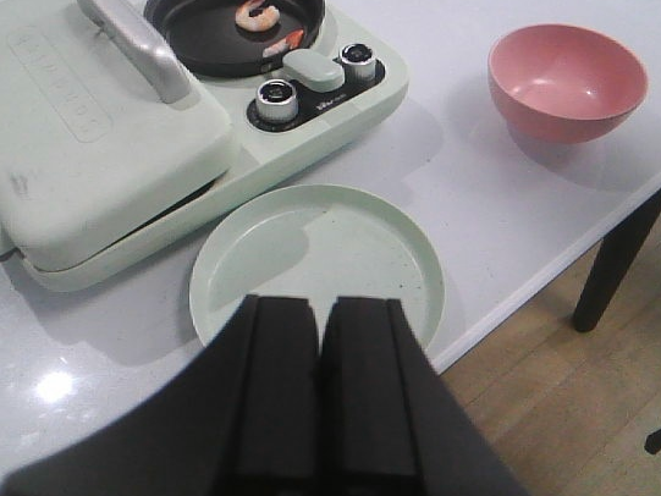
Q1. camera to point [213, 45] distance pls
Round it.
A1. 55 cm.

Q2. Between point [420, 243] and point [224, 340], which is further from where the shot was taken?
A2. Point [420, 243].

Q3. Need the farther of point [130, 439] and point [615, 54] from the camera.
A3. Point [615, 54].

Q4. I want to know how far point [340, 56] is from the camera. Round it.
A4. 50 cm.

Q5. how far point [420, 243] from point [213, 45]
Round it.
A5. 27 cm.

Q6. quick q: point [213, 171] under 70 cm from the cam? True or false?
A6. True.

